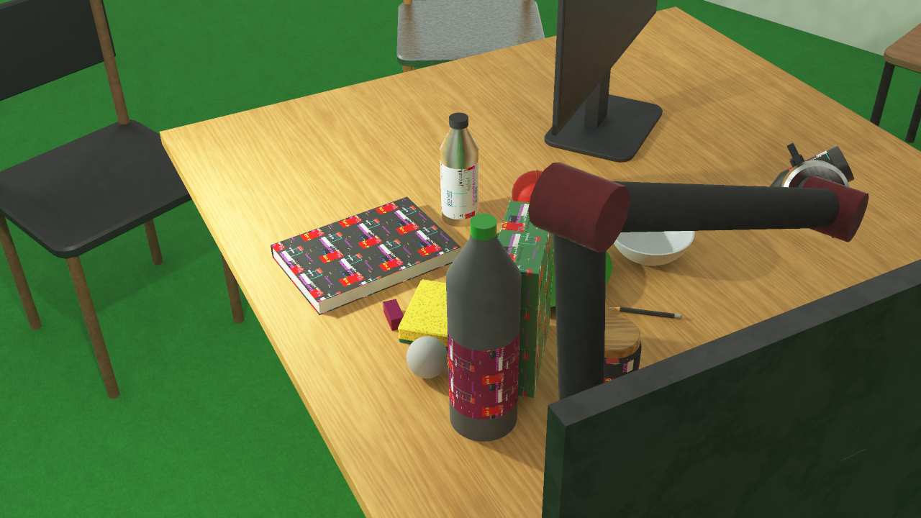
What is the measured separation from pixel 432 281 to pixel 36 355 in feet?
5.088

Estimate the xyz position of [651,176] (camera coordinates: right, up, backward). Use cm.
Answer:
(33.3, 14.4, -178.5)

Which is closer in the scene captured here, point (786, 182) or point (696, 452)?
point (696, 452)

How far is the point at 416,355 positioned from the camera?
1.358 m

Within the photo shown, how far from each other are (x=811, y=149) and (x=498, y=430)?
0.911 m

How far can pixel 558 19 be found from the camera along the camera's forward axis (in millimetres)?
1539

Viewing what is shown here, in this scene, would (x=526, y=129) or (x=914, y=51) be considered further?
(x=914, y=51)

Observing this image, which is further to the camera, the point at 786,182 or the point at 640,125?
the point at 640,125

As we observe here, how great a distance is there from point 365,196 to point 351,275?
25.1 centimetres

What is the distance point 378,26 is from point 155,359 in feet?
6.682

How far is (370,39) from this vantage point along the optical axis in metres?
4.096

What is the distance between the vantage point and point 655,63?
2128mm

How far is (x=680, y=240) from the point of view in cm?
160.2

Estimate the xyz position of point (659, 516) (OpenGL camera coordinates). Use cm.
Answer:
(13.8, -17.8, -70.7)

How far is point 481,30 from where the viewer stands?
10.097 ft

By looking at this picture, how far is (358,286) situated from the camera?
1.512 metres

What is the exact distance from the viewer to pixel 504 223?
4.317 ft

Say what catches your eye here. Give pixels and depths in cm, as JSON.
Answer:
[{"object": "monitor", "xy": [588, 70], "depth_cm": 172.5}, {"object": "bottle", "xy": [459, 173], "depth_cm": 160.9}]
